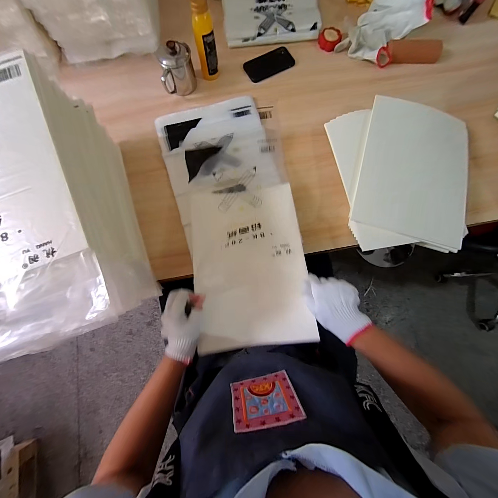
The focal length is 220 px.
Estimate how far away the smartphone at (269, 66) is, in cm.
67.1
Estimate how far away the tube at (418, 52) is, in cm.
66.4
